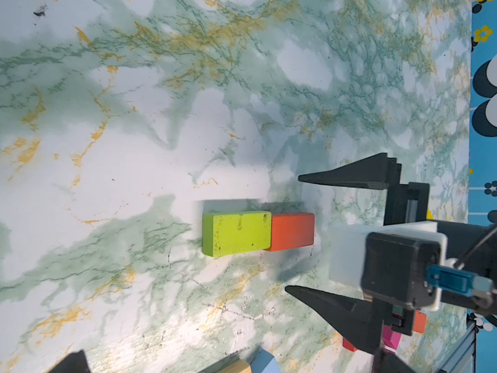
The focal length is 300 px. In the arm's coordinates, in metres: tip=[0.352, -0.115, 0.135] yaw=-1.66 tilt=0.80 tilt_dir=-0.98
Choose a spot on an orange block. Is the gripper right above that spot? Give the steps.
Orange block: at (291, 231)
Going straight down, the gripper lands at: (106, 285)
Gap right in the picture ~ 0.159 m
Gap up in the picture ~ 0.023 m
Picture right, in the arm's axes = (cos(yaw), sin(yaw)) = (cos(-1.66), sin(-1.66)) = (-0.089, -0.996)
Picture up, in the arm's axes = (-sin(yaw), cos(yaw)) = (0.996, -0.089)
Move = gap right * picture right + gap up * picture up = 0.159 * (-0.089, -0.996) + 0.023 * (0.996, -0.089) = (0.009, -0.160) m
New position = tip + move = (0.352, -0.115) + (0.009, -0.160) = (0.361, -0.275) m
Length of the move = sqrt(0.009**2 + (-0.160)**2) = 0.160 m
Lined up (within 0.02 m)? 0.160 >= 0.02, so no
